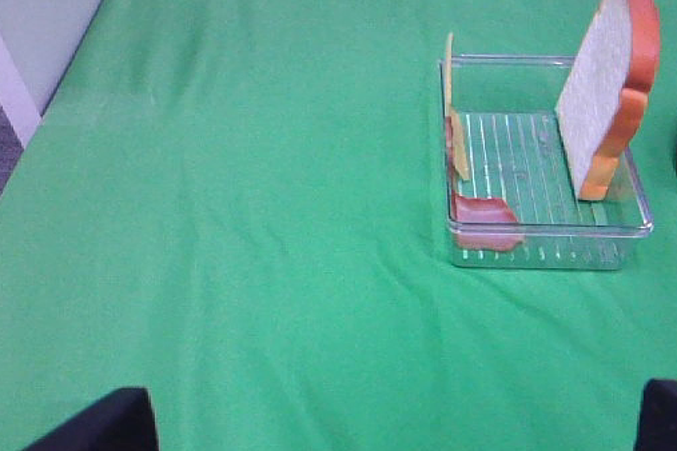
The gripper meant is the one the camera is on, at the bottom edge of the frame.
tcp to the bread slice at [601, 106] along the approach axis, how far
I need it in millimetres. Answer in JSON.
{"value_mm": 369}
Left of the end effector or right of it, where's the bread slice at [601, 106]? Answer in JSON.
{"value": "right"}
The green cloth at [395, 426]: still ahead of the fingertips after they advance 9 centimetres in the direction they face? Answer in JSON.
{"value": true}
